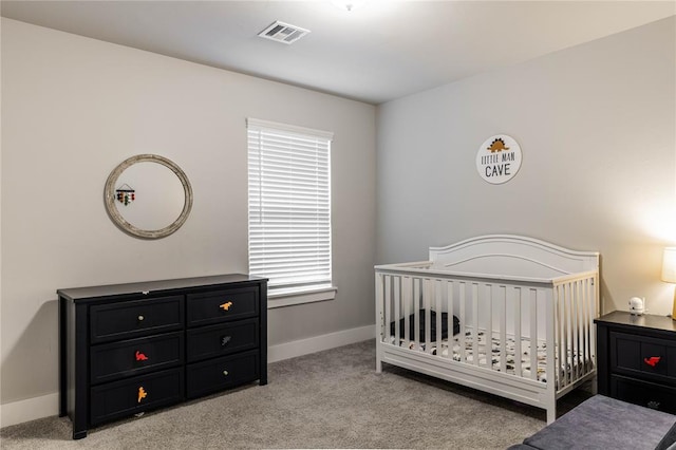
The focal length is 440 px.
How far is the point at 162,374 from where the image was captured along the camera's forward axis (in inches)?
109

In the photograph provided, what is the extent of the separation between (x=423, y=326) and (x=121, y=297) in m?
2.09

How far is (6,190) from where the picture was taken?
263 centimetres

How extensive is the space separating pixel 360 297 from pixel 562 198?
2105 millimetres

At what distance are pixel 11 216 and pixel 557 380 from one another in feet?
10.9

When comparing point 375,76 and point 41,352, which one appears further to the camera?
point 375,76

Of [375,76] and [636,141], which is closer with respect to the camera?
[636,141]

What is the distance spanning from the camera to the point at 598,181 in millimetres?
3010

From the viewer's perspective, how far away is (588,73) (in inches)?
119

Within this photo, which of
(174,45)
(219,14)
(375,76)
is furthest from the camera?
(375,76)

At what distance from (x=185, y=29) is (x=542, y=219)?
2777 mm

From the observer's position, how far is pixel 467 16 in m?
2.61

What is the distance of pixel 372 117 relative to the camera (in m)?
4.58

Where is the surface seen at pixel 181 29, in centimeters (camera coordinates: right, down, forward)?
(-98, -122, 277)

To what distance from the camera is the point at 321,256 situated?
13.6 ft

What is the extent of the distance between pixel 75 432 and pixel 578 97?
12.4 ft

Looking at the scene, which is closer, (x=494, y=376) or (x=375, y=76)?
(x=494, y=376)

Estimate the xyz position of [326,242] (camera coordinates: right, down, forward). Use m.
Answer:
(-0.10, 0.16, 4.20)

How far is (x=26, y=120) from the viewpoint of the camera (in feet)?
8.86

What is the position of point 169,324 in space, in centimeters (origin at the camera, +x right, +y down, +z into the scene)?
(-106, 63, 279)

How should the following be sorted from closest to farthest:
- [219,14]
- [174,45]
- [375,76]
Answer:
[219,14] → [174,45] → [375,76]

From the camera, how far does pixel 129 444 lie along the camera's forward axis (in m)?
2.37

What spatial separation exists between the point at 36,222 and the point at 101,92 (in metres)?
0.94
